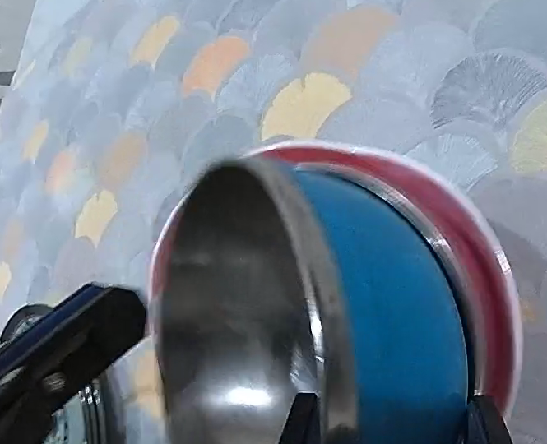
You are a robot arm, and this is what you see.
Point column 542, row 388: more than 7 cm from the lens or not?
Yes

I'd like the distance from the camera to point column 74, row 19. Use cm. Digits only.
51.9

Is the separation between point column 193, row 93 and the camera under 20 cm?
No

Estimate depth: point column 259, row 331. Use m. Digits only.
0.163

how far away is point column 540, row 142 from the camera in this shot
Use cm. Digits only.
19.2

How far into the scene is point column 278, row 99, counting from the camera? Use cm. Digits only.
28.8

